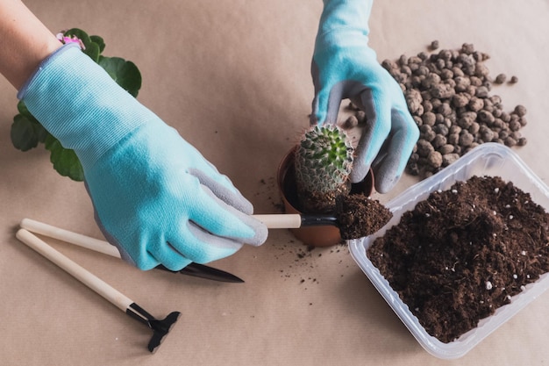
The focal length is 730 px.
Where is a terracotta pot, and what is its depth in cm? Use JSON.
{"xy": [294, 207], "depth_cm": 64.9}
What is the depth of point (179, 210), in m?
0.577
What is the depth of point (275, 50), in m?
0.803
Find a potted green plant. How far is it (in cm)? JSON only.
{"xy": [40, 135], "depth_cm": 70.4}
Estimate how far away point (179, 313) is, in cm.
66.8
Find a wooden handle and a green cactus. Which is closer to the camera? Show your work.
Wooden handle: at (75, 270), depth ~ 67.5 cm
Green cactus: at (323, 167), depth ~ 59.3 cm
Compare the depths: 59.3 < 67.5
Closer to the camera: green cactus
